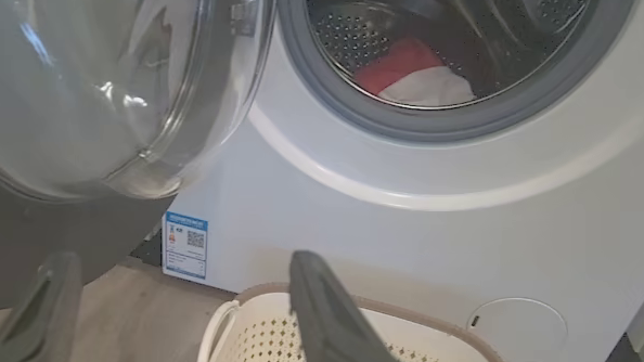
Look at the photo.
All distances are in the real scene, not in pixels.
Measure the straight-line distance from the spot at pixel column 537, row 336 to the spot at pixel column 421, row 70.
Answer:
361 millimetres
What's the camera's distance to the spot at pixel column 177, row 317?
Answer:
762 millimetres
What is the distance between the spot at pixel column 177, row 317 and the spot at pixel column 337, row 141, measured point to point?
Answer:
356 millimetres
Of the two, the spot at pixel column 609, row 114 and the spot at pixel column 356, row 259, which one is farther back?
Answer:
the spot at pixel column 356, row 259
